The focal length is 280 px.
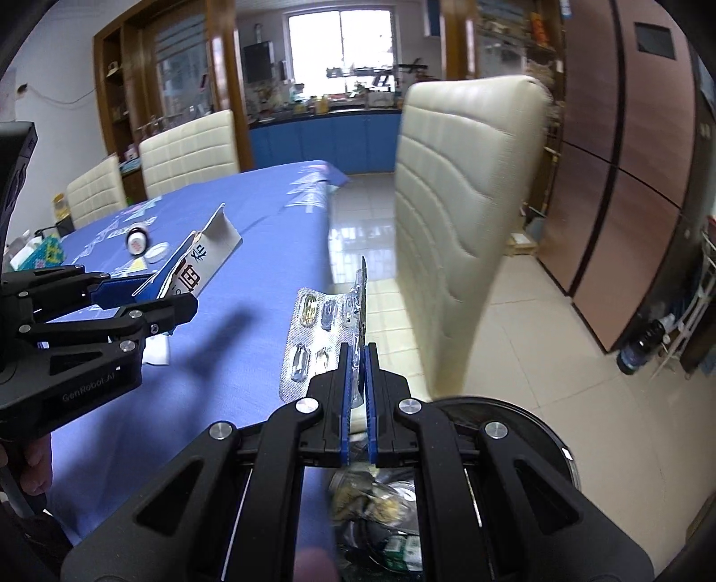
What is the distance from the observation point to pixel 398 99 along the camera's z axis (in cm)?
285.1

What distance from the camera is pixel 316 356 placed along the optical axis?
0.15m

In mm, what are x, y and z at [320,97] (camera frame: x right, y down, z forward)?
(-447, -2311, 2779)

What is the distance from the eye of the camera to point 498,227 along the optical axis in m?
0.24

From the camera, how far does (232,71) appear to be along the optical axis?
127.0 centimetres

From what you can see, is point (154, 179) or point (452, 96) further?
point (154, 179)

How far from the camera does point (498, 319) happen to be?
1.20 metres

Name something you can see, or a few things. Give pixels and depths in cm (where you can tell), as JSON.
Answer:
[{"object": "silver pill blister pack", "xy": [313, 331], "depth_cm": 16.1}, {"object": "black trash bin", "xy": [539, 446]}, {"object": "green patterned box", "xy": [49, 249]}]

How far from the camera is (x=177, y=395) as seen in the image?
167 mm

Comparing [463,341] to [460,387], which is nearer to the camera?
[463,341]

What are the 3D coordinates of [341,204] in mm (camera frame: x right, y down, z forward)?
(-142, -751, 2428)

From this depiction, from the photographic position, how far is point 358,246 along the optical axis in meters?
1.85

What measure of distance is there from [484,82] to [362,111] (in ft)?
9.87

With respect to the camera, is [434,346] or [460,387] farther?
[460,387]

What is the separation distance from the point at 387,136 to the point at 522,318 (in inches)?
98.27

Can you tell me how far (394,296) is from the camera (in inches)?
27.83

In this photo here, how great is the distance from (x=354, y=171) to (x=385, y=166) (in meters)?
0.37

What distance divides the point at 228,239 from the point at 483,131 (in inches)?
9.77
